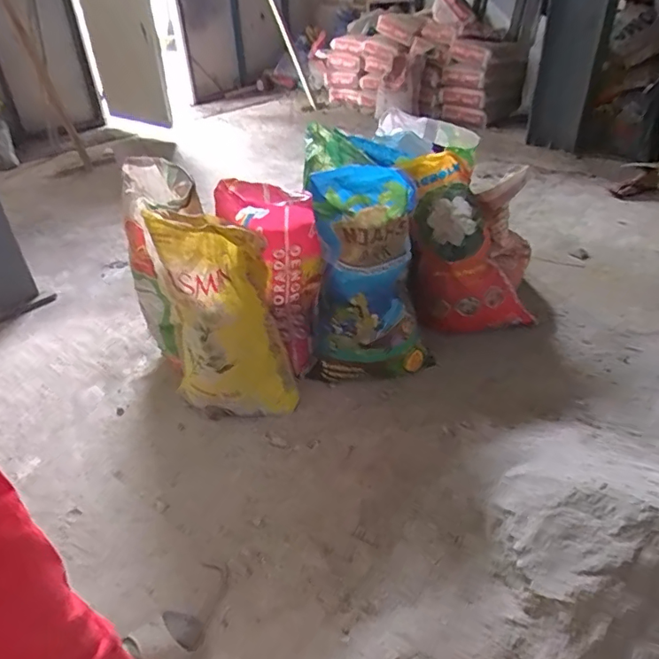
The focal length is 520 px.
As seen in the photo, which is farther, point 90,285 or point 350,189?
point 90,285

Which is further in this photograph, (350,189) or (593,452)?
(350,189)

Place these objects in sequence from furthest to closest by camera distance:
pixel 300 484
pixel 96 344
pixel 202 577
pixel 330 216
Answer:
pixel 96 344
pixel 330 216
pixel 300 484
pixel 202 577

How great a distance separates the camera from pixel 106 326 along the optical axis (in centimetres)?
186.4

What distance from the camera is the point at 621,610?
29.95 inches

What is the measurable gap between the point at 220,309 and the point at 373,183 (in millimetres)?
493

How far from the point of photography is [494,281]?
1.686m

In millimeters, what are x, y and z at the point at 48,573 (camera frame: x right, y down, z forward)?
(-211, 183, 387)

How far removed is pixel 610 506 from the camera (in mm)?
813

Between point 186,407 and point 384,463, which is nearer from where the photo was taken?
point 384,463

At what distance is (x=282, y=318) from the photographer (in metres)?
1.590

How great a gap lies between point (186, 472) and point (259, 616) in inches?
16.78

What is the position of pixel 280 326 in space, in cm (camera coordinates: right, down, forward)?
(-15.2, -1.0, 159.6)

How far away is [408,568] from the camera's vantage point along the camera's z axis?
102.2 cm

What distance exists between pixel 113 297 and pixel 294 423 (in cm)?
105.3

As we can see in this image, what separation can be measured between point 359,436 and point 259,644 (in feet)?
1.754

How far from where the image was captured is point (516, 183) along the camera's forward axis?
167.6cm

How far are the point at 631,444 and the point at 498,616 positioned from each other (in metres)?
0.599

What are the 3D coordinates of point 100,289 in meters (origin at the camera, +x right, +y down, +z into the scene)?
(-0.926, -0.163, 2.089)

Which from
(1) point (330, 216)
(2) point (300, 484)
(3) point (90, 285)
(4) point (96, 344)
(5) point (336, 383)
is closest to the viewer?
(2) point (300, 484)

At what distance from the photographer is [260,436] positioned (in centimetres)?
138.2

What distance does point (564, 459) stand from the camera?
1.022 m

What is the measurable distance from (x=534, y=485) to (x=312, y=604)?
18.99 inches
